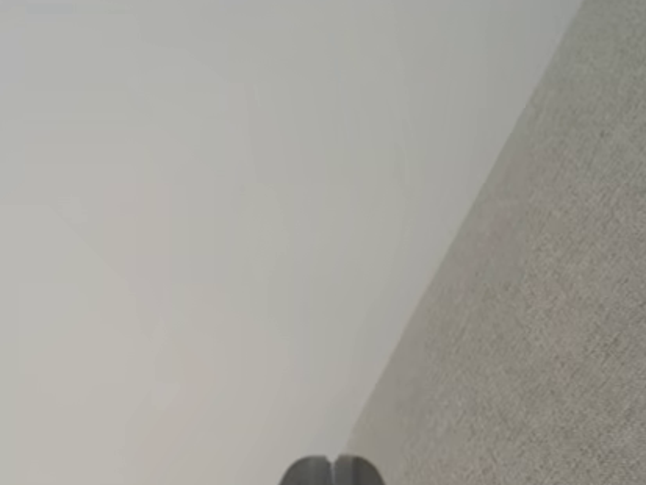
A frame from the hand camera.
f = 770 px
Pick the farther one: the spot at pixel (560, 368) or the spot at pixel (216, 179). The farther one is the spot at pixel (216, 179).
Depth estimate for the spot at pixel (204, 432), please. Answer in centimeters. Somewhere near 63.7 centimeters.
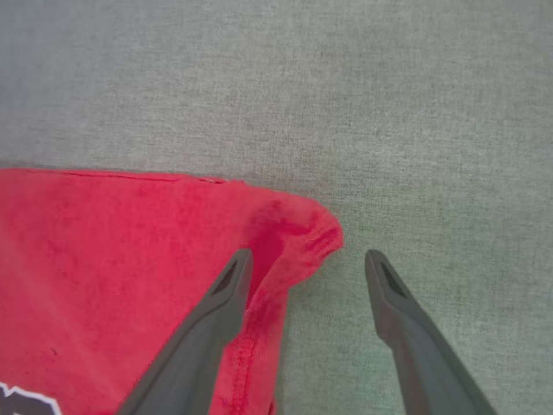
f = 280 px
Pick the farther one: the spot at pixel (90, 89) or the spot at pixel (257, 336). The farther one is the spot at pixel (90, 89).
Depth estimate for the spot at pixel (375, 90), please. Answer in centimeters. Somewhere near 14.6 centimeters.
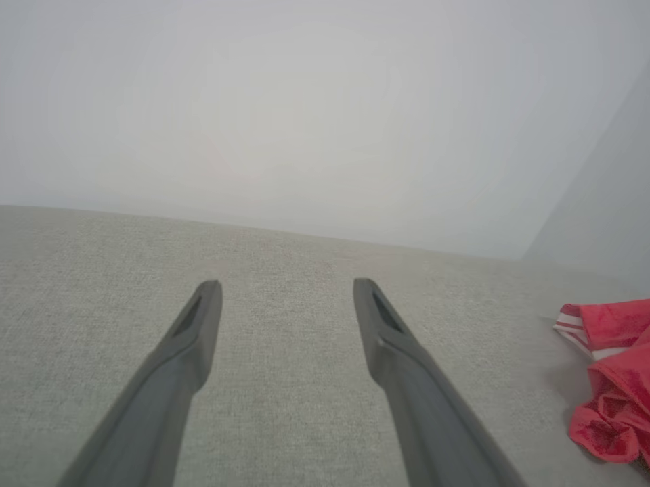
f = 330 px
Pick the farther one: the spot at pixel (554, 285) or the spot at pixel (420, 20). The farther one is the spot at pixel (420, 20).
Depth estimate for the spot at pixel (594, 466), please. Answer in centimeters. Somewhere near 21.6 centimeters.
